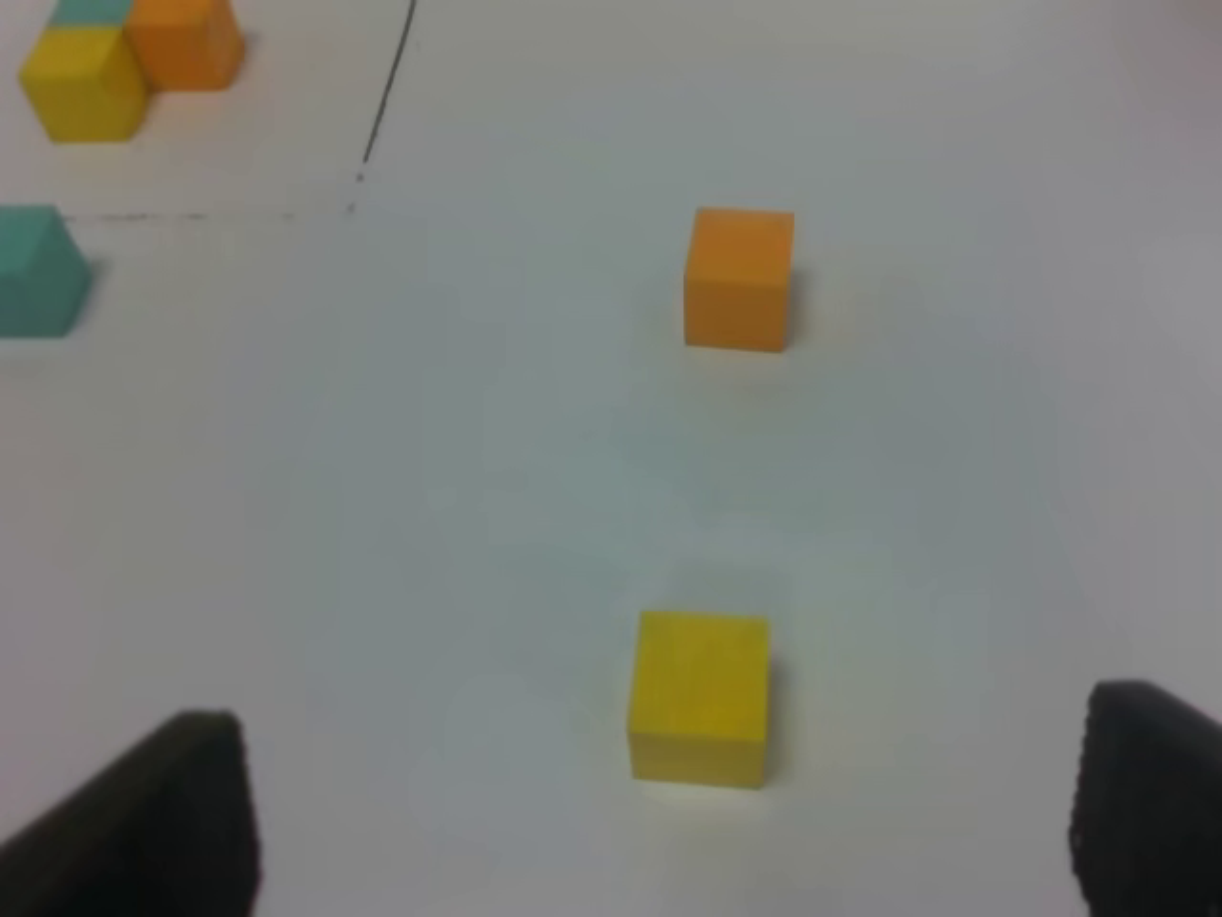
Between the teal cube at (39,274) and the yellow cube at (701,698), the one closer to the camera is the yellow cube.
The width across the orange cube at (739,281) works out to 4 cm.
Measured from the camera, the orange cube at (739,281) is 41 cm away.
